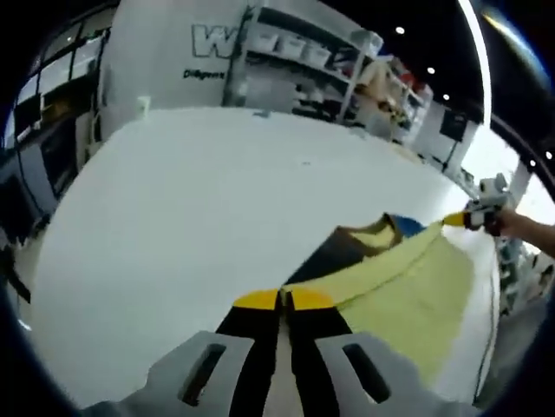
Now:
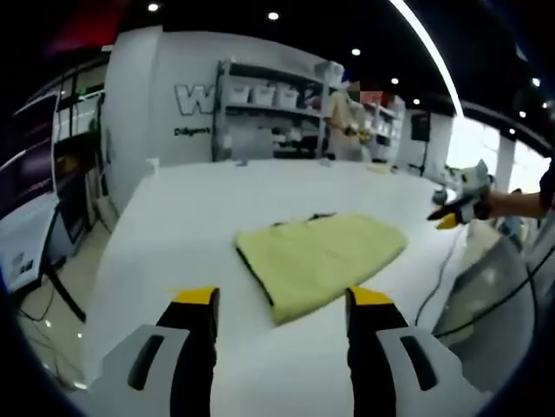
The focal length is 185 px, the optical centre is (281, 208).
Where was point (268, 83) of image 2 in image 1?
[299, 37]
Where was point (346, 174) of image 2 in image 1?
[383, 153]
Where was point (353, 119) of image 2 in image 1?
[390, 94]
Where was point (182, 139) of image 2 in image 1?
[191, 82]
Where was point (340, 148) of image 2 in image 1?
[372, 121]
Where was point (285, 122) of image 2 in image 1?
[310, 81]
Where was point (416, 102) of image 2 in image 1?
[446, 97]
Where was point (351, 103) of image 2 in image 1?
[392, 78]
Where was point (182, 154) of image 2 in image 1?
[189, 97]
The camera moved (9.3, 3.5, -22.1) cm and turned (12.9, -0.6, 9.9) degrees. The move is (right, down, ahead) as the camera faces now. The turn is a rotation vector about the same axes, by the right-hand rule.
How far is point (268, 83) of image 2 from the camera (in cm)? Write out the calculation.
Match in image 1: (299, 37)
Lens distortion: too large to triangulate
Depth ≈ 252.1 cm
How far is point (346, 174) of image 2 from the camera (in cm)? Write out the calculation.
Match in image 1: (383, 153)
Lens distortion: too large to triangulate
Depth ≈ 110.3 cm
